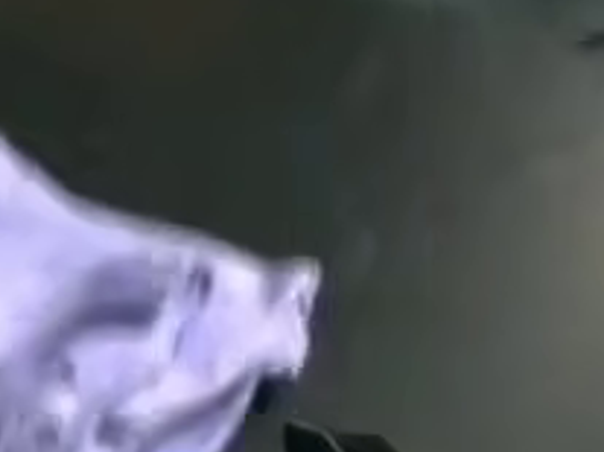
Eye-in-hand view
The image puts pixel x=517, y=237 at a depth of forty-one centimetres.
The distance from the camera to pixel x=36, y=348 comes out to twenty-six centimetres.
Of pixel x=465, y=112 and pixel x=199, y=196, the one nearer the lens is pixel x=199, y=196.
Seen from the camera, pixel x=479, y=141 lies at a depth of forty-seven centimetres.
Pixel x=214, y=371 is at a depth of twenty-seven centimetres.
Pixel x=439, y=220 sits forty-one centimetres from the camera.
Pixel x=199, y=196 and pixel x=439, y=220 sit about ten centimetres from each other.
